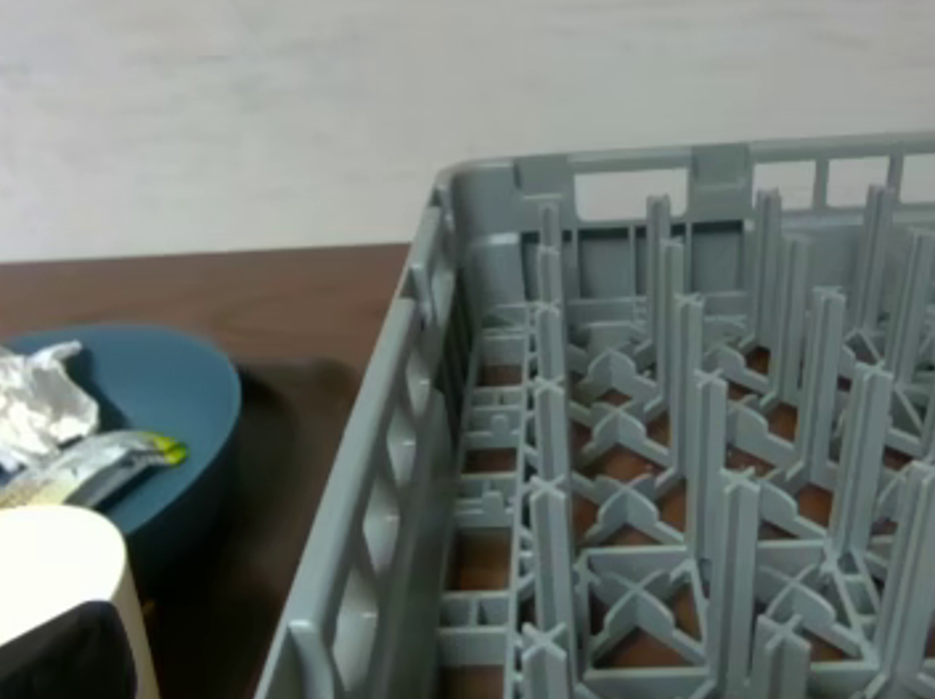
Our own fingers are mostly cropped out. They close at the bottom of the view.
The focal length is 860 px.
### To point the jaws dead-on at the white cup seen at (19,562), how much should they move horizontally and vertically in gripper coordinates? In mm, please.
153 millimeters to the left; 87 millimeters down.

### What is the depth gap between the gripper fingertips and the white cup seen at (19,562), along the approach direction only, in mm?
130 millimeters.

